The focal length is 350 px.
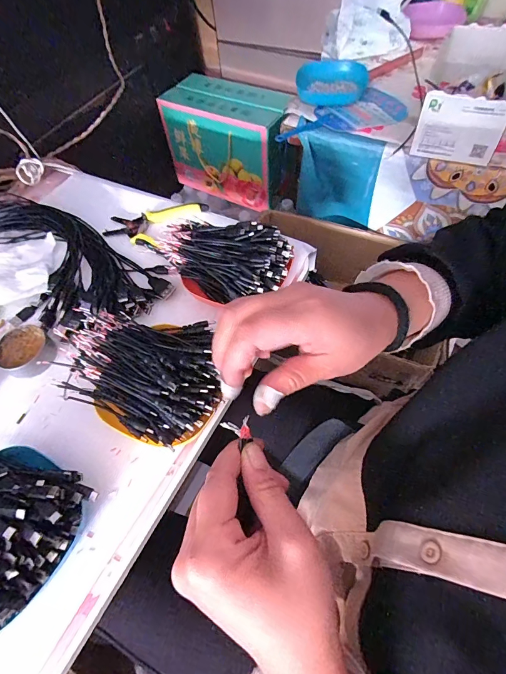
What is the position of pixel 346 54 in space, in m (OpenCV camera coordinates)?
(0.186, -0.565, 0.706)

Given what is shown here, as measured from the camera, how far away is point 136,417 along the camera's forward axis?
36.8cm

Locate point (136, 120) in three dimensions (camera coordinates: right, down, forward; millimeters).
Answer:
(-301, -556, 911)

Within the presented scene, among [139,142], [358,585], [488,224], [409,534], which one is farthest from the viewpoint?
[139,142]

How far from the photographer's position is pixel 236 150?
879 millimetres

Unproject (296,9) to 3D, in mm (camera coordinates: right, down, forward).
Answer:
(90, -673, 728)

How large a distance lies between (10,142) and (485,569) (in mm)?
842

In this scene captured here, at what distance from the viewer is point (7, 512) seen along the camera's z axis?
29.6 cm

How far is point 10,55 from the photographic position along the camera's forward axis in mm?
710

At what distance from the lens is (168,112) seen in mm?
885

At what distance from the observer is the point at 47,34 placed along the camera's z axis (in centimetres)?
69.0

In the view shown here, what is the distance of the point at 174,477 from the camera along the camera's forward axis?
370 millimetres

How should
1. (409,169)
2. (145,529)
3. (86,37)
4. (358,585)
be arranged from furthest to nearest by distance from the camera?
1. (86,37)
2. (409,169)
3. (145,529)
4. (358,585)

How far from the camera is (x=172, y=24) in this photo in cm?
83.0

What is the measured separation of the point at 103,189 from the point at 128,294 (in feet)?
0.95

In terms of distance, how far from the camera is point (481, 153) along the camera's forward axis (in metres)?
0.55

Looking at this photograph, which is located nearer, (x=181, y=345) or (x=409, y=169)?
(x=181, y=345)

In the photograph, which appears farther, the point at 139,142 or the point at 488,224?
the point at 139,142

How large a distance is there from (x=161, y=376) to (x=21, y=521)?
16.4cm

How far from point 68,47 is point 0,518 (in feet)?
2.79

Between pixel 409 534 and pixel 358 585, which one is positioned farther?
pixel 358 585

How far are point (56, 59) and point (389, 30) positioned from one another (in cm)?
67.3

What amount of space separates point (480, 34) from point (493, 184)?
0.28m
